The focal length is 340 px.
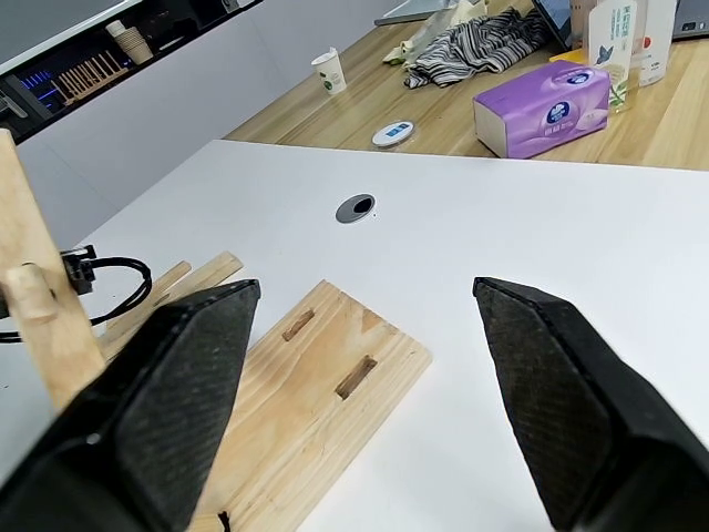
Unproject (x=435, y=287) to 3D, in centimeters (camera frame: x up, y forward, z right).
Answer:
(-1.0, 32.2, 7.1)

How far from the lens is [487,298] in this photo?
0.312ft

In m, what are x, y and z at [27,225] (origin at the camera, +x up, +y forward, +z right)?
(0.034, 0.222, -0.223)

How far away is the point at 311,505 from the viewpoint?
0.746 ft

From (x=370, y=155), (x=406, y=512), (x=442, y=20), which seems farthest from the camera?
(x=442, y=20)

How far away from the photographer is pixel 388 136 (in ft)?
1.96

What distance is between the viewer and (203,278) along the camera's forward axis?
0.49 meters

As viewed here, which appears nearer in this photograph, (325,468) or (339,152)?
(325,468)

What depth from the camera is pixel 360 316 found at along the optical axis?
301 millimetres

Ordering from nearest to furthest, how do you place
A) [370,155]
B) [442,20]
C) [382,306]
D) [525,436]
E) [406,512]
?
1. [525,436]
2. [406,512]
3. [382,306]
4. [370,155]
5. [442,20]

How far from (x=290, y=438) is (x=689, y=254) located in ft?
1.07

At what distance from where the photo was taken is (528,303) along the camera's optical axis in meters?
0.07

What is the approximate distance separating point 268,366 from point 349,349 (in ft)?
0.26

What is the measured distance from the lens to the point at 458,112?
56.9 centimetres

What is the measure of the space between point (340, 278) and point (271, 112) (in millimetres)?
862

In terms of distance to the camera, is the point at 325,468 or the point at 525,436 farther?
the point at 325,468

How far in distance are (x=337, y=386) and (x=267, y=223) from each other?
0.35 metres

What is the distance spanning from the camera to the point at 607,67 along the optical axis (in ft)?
1.27

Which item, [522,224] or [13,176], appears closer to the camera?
[13,176]

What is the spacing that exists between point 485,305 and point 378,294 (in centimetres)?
24.9

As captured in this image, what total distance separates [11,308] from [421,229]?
1.143 feet

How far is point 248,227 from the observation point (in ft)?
1.81

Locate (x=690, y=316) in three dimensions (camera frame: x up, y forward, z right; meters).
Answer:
(-0.027, 0.223, 0.219)
